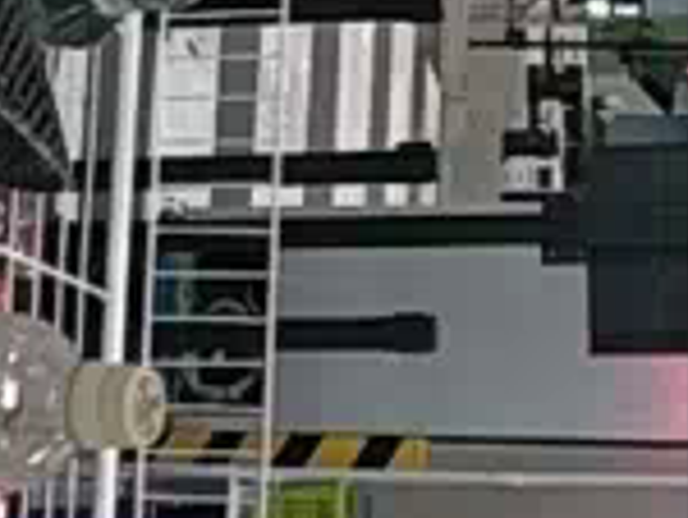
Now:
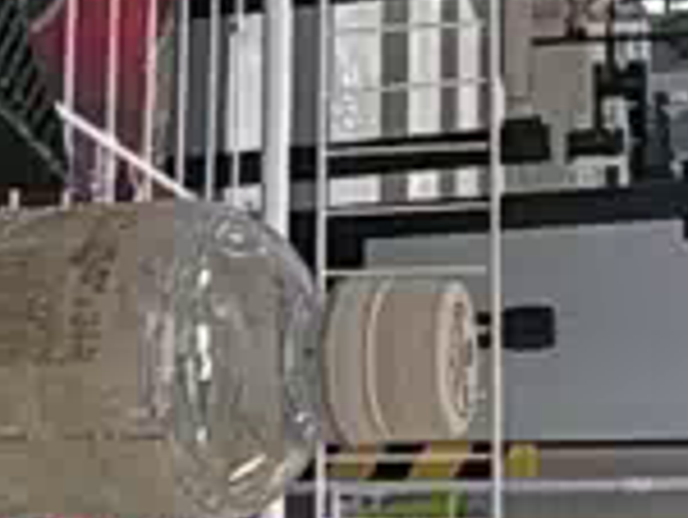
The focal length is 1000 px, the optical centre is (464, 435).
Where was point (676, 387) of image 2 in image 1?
[557, 390]
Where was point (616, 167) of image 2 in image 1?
[550, 168]
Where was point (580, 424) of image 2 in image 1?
[468, 420]
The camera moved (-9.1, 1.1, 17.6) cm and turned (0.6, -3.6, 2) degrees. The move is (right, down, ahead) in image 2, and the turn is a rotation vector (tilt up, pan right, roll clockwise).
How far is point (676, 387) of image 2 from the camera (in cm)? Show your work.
In image 1: (557, 390)
Lens distortion: small
Without the rotation = (557, 390) rotated by (-0.6, 3.6, -2) degrees = (619, 396)
Shift in x = 619 - 676 = -57 px
Pixels from centre = 619 - 464 = 155 px
Depth = (focal length * move right - pixels from centre * move ahead) / shift = (1000 * (-9.1) - 155 * 17.6) / (-57) = (-9100 - 2728) / (-57) = -11828 / (-57) = 207.5 cm
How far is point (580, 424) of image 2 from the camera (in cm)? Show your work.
In image 1: (468, 420)
Lens distortion: small
Without the rotation = (468, 420) rotated by (-0.6, 3.6, -2) degrees = (531, 429)
Shift in x = 531 - 580 = -49 px
Pixels from centre = 531 - 464 = 67 px
Depth = (focal length * move right - pixels from centre * move ahead) / shift = (1000 * (-9.1) - 67 * 17.6) / (-49) = (-9100 - 1179.2) / (-49) = -10279.2 / (-49) = 209.8 cm
